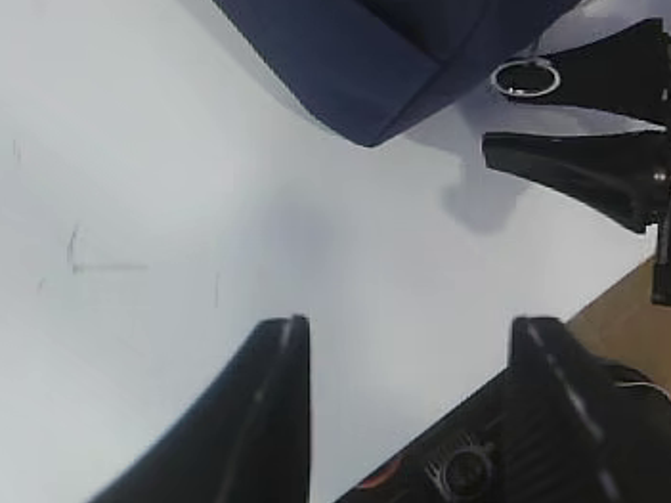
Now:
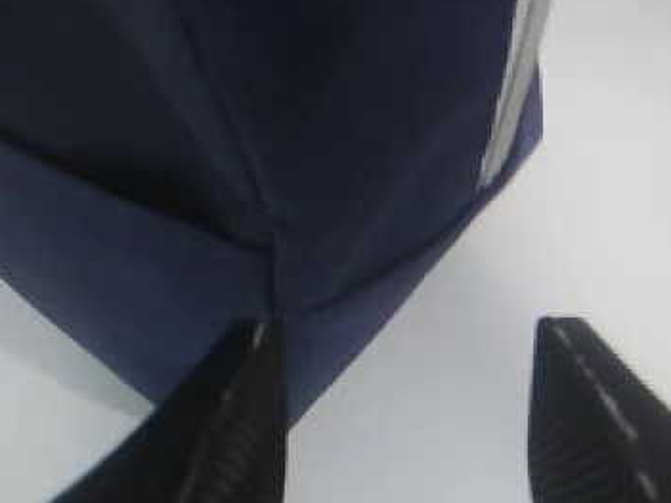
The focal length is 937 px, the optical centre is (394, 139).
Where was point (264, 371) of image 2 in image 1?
on the gripper
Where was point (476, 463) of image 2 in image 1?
[463, 242]
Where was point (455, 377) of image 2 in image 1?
[464, 187]
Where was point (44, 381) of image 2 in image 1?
[211, 123]
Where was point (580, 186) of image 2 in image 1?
hidden
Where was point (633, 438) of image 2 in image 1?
on the gripper
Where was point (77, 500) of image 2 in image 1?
on the gripper
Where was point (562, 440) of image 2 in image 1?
on the gripper
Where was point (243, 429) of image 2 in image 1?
on the gripper
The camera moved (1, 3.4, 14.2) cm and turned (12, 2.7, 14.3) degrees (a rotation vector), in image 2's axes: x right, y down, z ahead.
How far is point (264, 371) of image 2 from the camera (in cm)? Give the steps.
In image 1: it moves with the camera, so can't triangulate
Depth ~ 10.2 cm
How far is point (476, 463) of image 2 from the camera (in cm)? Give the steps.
In image 1: (463, 242)
Lens distortion: small
Corrected for the turn = (463, 242) rotated by (-12, -2.7, -14.3) degrees = (470, 430)
Shift in y = 430 - 463 = -33 px
Pixels from centre = 430 - 139 = 291 px
Depth = (focal length * move down - pixels from centre * move ahead) / shift = (937 * 3.4 - 291 * 14.2) / (-33) = (3185.8 - 4132.2) / (-33) = -946.4 / (-33) = 28.7 cm
